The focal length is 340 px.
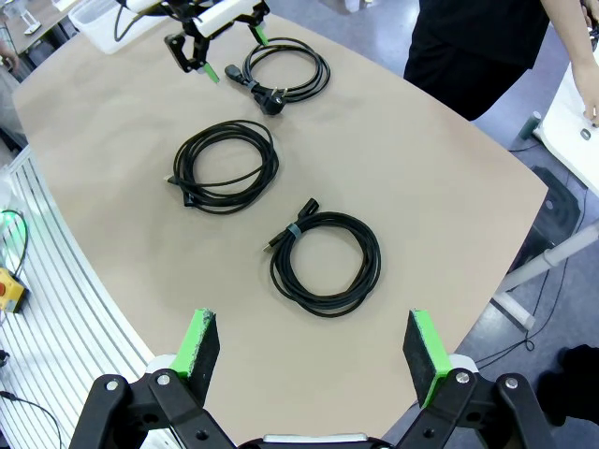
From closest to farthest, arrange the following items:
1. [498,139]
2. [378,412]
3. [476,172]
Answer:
1. [378,412]
2. [476,172]
3. [498,139]

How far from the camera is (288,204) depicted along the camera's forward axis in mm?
472

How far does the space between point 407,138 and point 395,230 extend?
15.9 centimetres

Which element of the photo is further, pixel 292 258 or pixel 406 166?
pixel 406 166

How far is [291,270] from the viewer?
42.6 centimetres

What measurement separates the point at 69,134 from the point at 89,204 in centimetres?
20.7

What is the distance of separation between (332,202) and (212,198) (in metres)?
0.17

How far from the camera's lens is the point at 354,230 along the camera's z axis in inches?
17.19

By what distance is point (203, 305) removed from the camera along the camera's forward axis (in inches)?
16.81

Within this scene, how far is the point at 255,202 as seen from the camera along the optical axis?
0.48m

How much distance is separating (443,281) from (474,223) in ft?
0.34

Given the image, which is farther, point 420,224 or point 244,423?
point 420,224

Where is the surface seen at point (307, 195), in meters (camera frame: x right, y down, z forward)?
(0.011, -0.054, 0.475)

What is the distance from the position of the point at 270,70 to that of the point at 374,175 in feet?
0.94

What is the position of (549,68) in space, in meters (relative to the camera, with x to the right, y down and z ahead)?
(1.797, -1.183, 1.746)

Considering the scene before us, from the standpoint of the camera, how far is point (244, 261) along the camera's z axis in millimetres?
446

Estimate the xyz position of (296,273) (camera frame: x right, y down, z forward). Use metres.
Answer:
(-0.005, 0.052, 0.435)

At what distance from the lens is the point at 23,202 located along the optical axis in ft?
2.28

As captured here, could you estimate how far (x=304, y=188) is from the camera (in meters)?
0.48

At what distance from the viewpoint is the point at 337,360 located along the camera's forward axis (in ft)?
1.29

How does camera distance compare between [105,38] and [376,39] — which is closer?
[105,38]

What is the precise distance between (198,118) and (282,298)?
0.34 m

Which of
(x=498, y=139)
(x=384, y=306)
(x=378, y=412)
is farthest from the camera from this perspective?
(x=498, y=139)
